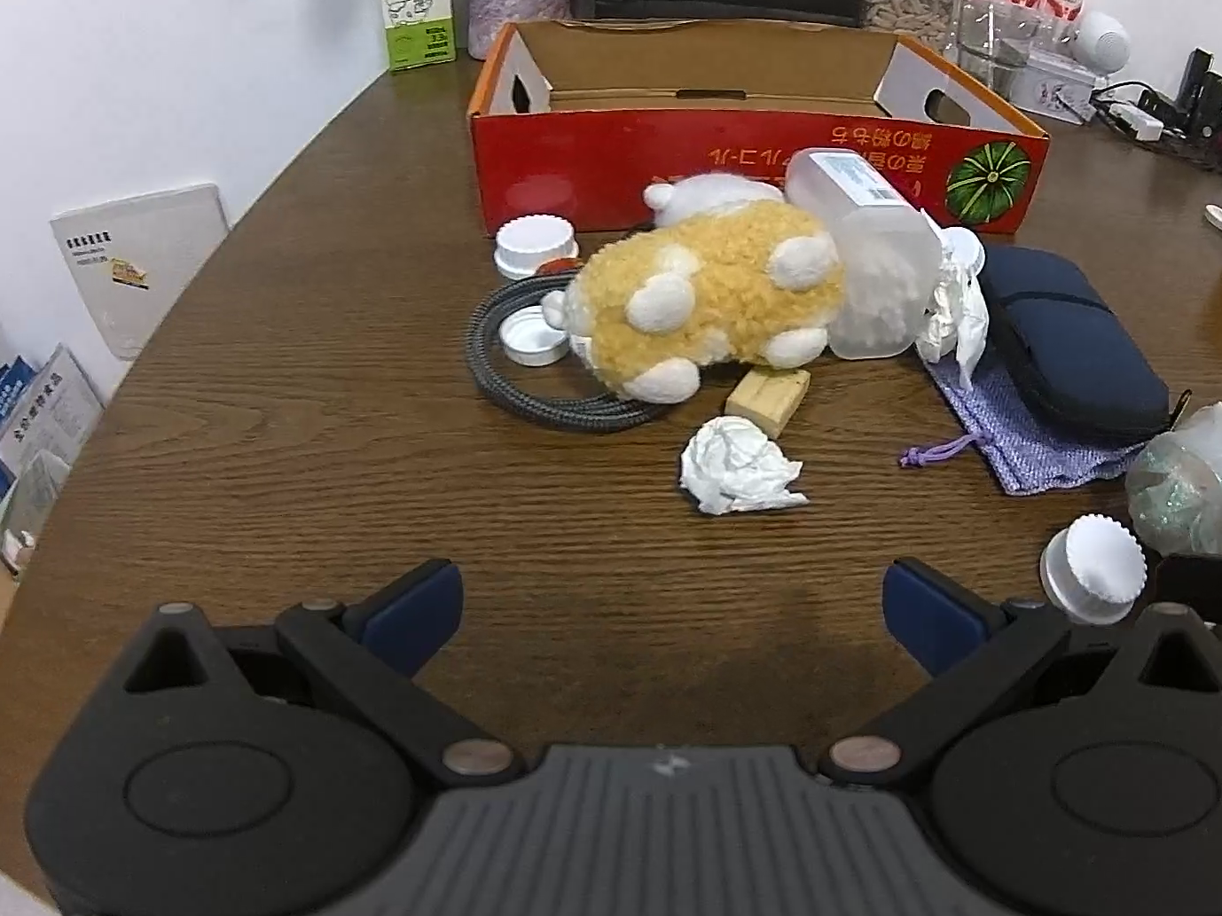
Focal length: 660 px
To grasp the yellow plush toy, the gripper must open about 9.4 cm.
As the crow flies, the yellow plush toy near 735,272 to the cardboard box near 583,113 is 13.5 cm.
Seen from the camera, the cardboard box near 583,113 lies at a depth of 29.7 cm.
